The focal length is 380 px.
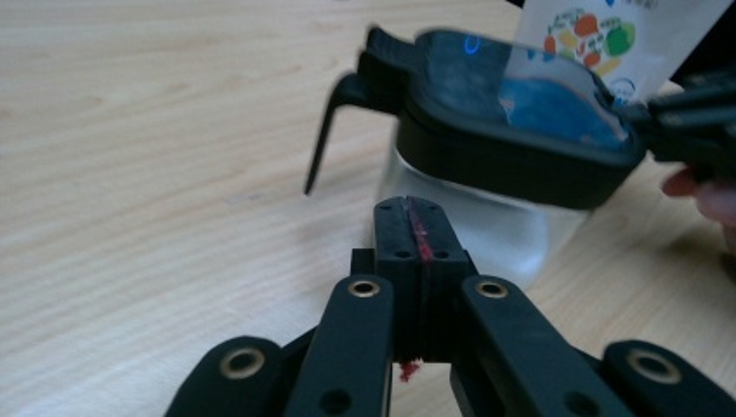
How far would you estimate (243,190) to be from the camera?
0.624ft

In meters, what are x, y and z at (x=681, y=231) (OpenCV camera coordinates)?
(0.190, 0.013, 0.227)

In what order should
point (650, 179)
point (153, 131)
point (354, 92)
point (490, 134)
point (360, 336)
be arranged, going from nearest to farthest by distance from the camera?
point (360, 336), point (490, 134), point (354, 92), point (153, 131), point (650, 179)

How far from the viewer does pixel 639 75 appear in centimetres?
23.5

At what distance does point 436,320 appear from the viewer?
79 millimetres

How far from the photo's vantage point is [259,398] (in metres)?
0.050

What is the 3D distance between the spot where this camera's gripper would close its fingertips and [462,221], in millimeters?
32

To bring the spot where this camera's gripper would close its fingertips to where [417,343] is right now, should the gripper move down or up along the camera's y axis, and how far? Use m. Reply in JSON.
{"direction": "down", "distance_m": 0.023}

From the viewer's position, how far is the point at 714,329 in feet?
0.589

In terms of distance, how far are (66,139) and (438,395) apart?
21.9cm

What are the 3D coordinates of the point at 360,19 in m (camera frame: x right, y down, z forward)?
(-0.010, -0.193, 0.377)

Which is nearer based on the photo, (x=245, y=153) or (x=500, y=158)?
(x=500, y=158)

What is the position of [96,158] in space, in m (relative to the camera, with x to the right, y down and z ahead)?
(-0.138, -0.026, 0.188)

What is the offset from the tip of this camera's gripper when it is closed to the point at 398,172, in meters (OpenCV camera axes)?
(0.000, -0.017, 0.003)

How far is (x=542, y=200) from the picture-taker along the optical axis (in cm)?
11.5

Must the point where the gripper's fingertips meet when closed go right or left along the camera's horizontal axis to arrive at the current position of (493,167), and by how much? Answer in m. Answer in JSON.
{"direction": "right", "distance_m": 0.027}

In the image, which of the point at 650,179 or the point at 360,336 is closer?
the point at 360,336

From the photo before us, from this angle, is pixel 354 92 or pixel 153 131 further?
pixel 153 131

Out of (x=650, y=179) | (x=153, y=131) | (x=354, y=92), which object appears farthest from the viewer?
(x=650, y=179)

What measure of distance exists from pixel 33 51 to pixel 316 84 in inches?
7.26

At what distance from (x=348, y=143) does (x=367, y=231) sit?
0.232 feet

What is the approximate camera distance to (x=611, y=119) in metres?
0.125

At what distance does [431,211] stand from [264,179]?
0.123 m

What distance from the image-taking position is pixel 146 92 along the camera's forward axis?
0.233 metres

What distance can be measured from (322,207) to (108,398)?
4.42 inches

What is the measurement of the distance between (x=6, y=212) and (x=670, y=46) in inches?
13.94

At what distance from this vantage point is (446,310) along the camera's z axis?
3.10 inches
